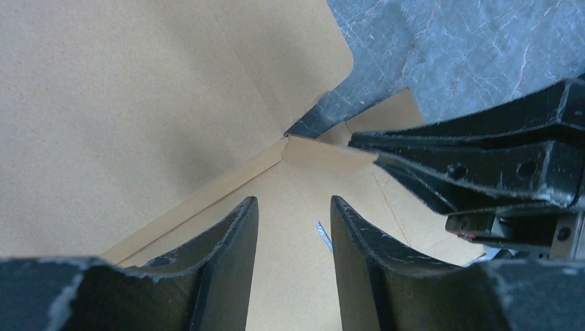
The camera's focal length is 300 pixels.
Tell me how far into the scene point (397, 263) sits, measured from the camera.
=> 7.0cm.
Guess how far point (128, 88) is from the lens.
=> 15.0cm.
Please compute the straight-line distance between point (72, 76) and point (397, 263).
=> 16.5cm.
